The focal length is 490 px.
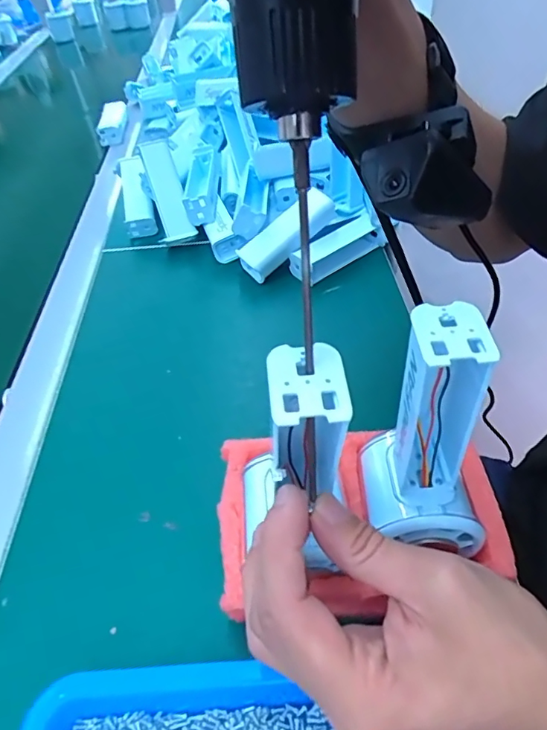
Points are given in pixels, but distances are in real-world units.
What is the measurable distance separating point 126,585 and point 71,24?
181.3 cm

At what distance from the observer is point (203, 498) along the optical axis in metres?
0.32

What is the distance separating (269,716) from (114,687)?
7.3 cm

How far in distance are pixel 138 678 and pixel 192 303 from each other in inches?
12.22

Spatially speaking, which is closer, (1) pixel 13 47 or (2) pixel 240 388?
(2) pixel 240 388

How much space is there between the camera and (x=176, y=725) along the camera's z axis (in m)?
0.23

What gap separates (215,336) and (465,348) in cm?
28.0

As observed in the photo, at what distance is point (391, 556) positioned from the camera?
171mm

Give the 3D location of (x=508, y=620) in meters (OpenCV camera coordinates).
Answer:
(0.076, 0.083, 0.159)

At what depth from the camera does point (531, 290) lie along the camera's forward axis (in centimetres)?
57.9

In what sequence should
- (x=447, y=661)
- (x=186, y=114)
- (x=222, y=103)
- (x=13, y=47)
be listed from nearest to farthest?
(x=447, y=661) < (x=222, y=103) < (x=186, y=114) < (x=13, y=47)

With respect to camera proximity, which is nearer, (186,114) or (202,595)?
(202,595)

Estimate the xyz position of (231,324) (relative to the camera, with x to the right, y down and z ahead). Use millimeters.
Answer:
(-38, -37, 434)

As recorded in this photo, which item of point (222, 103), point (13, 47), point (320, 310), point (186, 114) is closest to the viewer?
point (320, 310)

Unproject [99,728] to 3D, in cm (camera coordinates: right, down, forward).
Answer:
(-8.0, 16.8, 22.6)

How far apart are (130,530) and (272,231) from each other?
11.42 inches

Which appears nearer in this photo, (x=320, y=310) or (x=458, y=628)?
(x=458, y=628)

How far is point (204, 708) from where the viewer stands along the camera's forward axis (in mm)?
233

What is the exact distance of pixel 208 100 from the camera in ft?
2.00

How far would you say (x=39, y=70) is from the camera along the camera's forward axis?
1537 millimetres

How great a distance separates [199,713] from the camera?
23.2 centimetres

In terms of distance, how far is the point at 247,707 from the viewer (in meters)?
0.23

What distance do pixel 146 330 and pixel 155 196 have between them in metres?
0.19
